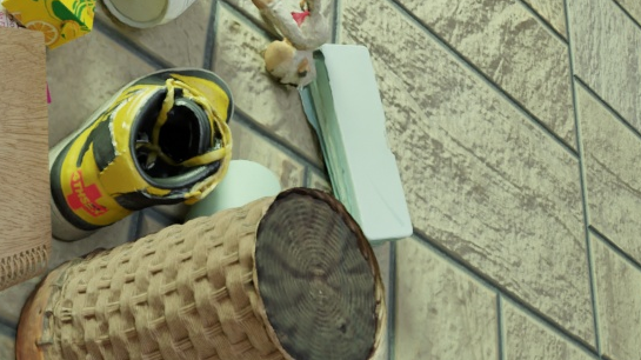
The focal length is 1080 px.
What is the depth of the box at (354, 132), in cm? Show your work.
Opposite edges: (326, 44), (377, 243)
True size ~ 19.8 cm
Size in pixels = sqrt((377 - 326)**2 + (243 - 44)**2) = 205 px
Depth = focal length * true size / size in pixels = 1080 * 19.8 / 205 = 104.3 cm
